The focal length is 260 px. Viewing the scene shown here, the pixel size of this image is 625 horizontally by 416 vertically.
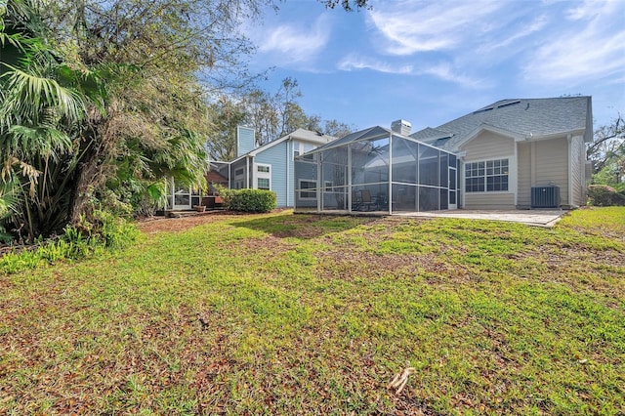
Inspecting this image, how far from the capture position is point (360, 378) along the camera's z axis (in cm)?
187

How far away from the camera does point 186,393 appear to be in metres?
1.79

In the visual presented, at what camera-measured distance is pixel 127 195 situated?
7000mm

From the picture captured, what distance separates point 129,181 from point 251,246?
359 centimetres

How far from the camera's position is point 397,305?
9.06 feet

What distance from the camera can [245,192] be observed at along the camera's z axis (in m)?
12.4

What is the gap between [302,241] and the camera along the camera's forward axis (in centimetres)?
546

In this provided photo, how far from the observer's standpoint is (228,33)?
18.2 ft

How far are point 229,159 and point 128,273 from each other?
71.3 ft

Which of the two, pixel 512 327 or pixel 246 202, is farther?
pixel 246 202

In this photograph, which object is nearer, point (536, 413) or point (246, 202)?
point (536, 413)

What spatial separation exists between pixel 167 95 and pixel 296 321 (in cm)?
532

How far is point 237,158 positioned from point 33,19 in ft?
38.7

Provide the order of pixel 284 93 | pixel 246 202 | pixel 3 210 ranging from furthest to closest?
pixel 284 93, pixel 246 202, pixel 3 210

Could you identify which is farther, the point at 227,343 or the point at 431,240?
the point at 431,240

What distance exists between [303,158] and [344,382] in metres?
9.62

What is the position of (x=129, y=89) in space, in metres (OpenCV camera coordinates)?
(-3.35, -2.17, 4.80)

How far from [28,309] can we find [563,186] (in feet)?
46.1

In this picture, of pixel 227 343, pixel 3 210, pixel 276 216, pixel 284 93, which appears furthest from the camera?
pixel 284 93

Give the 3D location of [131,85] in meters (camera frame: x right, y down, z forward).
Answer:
(-3.24, -2.19, 4.69)

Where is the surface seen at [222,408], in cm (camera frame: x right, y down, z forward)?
(-57, 127, 166)

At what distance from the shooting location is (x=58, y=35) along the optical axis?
4.46m

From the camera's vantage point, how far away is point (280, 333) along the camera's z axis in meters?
2.38
